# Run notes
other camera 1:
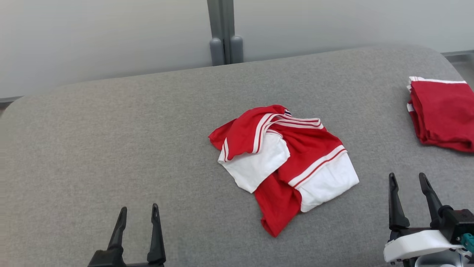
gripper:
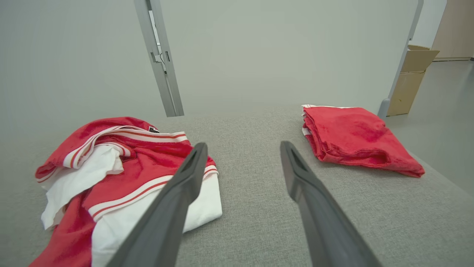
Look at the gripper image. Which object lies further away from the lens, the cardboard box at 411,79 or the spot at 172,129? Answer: The cardboard box at 411,79
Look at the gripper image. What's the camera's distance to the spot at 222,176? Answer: 27.2 centimeters
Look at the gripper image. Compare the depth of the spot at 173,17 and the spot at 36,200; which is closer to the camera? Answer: The spot at 36,200
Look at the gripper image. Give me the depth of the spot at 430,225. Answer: 20.1 centimeters
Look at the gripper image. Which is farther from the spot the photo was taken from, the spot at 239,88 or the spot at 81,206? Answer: The spot at 239,88
